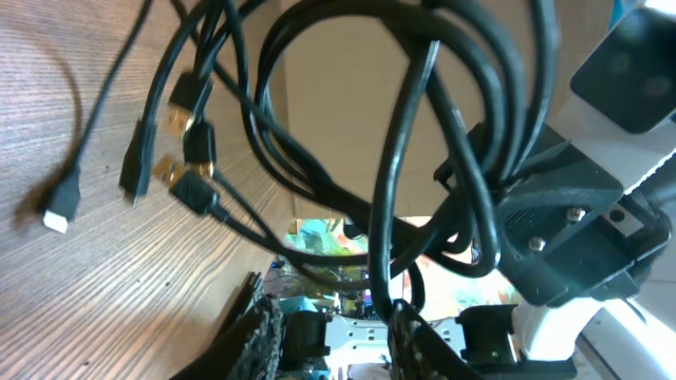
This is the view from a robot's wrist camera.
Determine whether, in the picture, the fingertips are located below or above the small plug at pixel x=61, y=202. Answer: below
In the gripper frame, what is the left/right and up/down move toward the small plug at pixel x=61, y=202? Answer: left: 201 millimetres, then down: 43 millimetres
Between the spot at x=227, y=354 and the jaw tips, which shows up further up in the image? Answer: the jaw tips
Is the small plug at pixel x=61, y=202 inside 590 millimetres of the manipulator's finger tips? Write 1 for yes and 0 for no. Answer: 1
